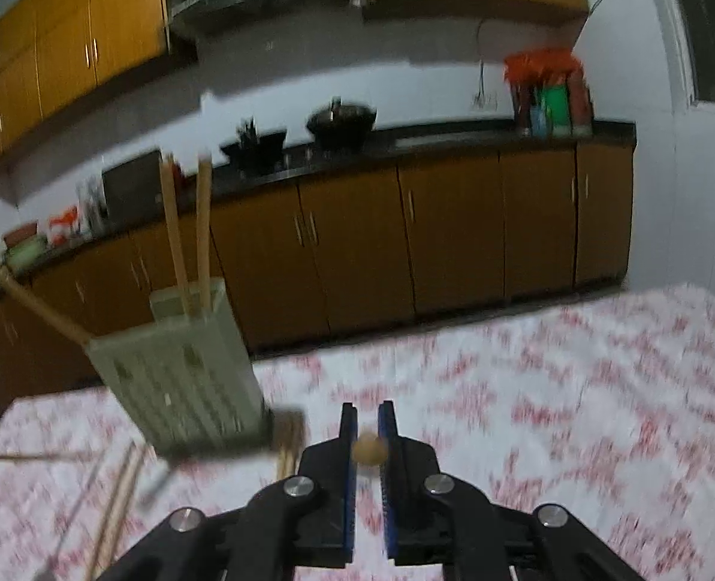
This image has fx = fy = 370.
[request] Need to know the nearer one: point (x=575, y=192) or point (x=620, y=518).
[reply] Closer: point (x=620, y=518)
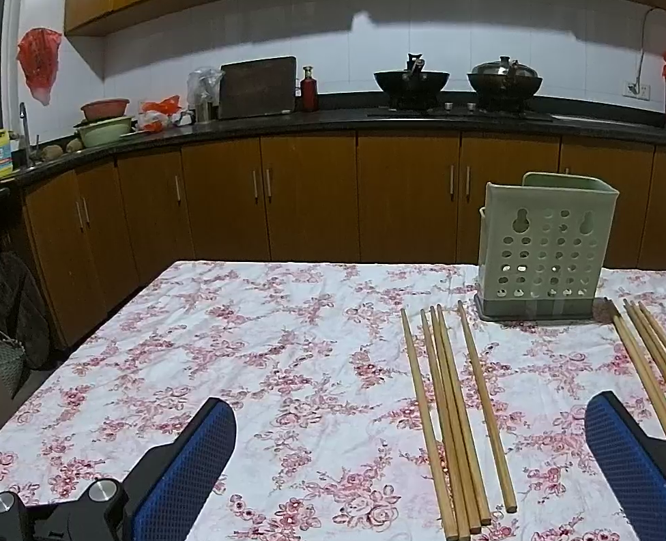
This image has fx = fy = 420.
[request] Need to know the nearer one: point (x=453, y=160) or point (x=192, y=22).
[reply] Closer: point (x=453, y=160)
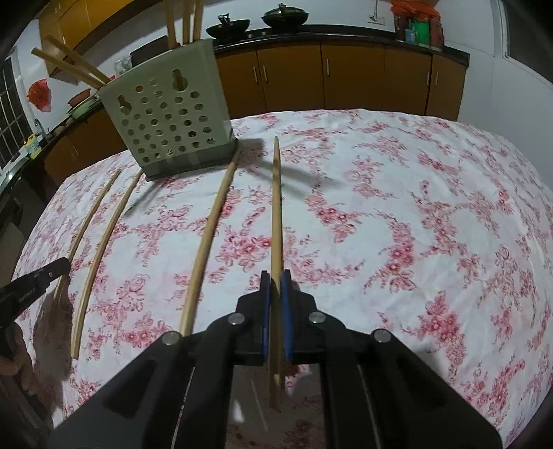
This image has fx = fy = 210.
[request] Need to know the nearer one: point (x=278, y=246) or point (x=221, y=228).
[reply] Closer: point (x=278, y=246)
